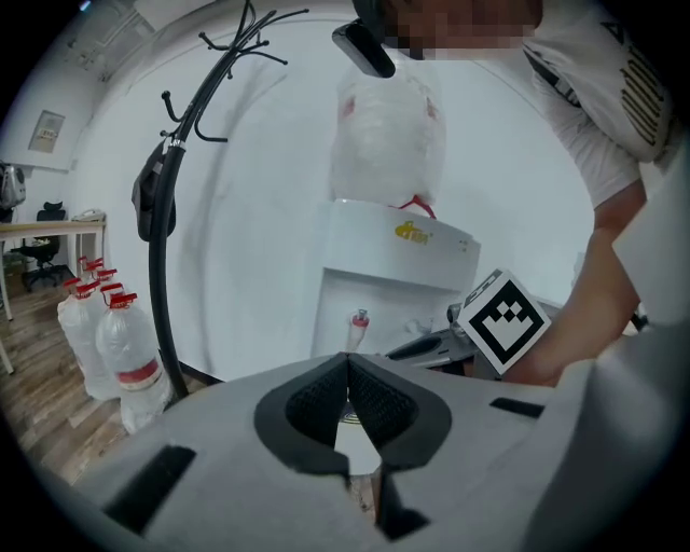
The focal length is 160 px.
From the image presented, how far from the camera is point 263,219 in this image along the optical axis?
49.4 cm

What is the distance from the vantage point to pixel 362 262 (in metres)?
0.23

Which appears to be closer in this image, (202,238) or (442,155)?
(442,155)

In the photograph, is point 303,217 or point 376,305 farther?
point 303,217

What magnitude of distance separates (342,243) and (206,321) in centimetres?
70.7

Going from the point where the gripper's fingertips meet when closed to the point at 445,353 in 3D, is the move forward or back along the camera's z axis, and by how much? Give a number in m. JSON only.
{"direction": "forward", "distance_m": 0.031}

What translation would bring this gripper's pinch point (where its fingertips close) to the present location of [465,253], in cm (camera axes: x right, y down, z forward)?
(19.8, -8.8, 13.1)

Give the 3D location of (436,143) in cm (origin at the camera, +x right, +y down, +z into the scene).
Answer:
(18.6, -26.6, 25.4)

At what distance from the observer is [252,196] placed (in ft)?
1.58

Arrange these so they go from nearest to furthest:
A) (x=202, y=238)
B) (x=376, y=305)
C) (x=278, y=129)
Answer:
(x=376, y=305), (x=278, y=129), (x=202, y=238)

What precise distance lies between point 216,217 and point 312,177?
0.38 metres

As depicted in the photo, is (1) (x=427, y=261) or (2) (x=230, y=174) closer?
(1) (x=427, y=261)

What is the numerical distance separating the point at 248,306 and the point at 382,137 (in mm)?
634

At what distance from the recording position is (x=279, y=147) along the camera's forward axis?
17.95 inches

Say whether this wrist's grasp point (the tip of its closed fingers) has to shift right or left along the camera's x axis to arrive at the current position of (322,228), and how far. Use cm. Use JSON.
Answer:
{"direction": "left", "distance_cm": 3.9}

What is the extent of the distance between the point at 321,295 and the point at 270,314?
1.272ft

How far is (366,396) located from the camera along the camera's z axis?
77 millimetres

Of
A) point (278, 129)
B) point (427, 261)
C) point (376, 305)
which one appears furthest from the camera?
point (278, 129)

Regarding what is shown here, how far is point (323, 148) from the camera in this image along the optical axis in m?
0.46

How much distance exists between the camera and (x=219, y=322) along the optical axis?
1.792 feet

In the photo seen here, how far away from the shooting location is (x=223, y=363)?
0.57 m

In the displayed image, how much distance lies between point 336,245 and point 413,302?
0.17 m

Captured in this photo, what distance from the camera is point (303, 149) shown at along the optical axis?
46.1 centimetres

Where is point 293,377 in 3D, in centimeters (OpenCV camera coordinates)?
(-2.5, 5.1, 7.0)

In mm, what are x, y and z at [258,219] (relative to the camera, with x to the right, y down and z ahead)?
(-292, -183, 493)

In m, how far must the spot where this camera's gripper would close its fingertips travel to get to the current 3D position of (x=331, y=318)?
0.16

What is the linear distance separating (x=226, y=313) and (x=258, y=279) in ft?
0.68
